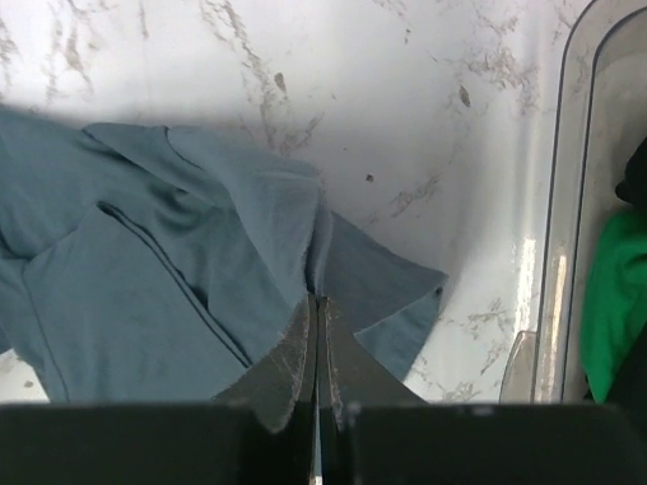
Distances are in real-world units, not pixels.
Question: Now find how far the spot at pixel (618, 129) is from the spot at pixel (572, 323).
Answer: About 118 millimeters.

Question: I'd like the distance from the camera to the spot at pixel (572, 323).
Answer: About 292 millimeters.

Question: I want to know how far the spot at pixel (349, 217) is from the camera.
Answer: About 352 millimeters.

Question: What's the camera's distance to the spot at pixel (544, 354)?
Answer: About 235 millimeters.

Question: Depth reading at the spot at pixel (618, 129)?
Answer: About 289 millimeters.

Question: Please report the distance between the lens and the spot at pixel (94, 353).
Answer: About 433 millimeters.

